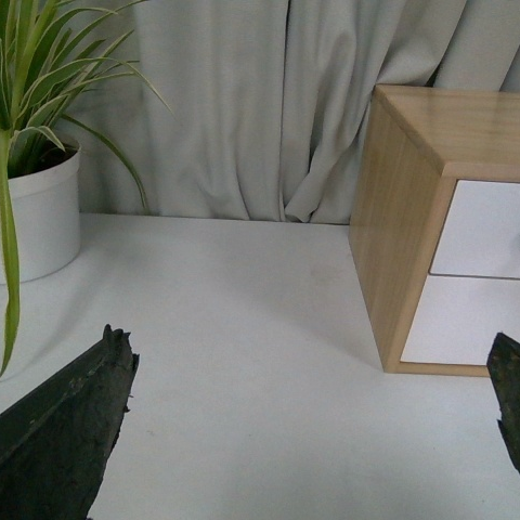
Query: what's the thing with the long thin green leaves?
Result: it's a plant in a pot.
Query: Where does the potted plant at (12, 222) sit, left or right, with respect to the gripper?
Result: left
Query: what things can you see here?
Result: there's a potted plant, a wooden box with white drawers, a grey curtain, a white tabletop and two dark gripper fingers.
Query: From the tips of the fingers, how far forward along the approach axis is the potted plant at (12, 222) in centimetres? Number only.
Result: 25.5
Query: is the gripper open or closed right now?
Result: it's open
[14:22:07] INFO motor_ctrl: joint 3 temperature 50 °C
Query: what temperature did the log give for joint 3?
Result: 50 °C
